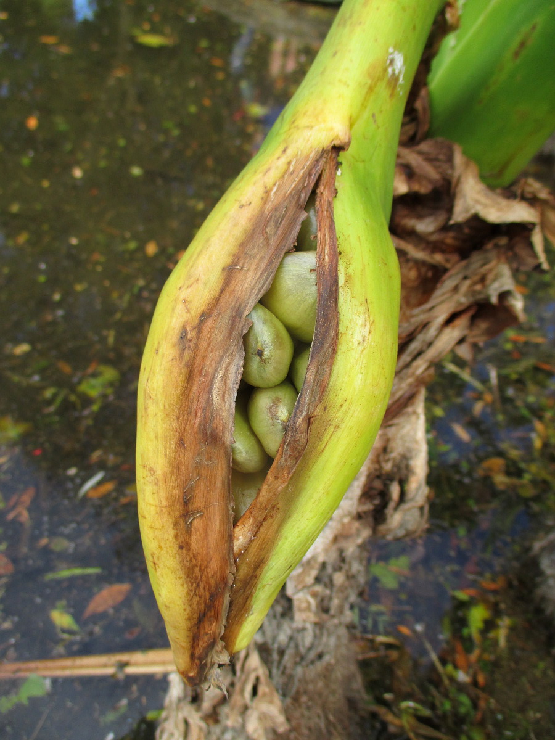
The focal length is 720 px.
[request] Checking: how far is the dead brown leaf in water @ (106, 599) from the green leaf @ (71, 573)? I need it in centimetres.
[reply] I'd say 3.4 centimetres.
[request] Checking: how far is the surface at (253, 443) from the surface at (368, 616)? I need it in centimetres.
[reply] I'd say 31.4 centimetres.
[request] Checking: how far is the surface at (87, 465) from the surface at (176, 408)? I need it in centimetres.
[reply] I'd say 37.3 centimetres.
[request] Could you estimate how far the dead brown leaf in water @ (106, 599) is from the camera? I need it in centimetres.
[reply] Depth: 53.0 centimetres.
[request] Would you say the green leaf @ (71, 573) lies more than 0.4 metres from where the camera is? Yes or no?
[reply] yes
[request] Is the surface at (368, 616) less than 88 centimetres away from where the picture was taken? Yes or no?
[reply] yes
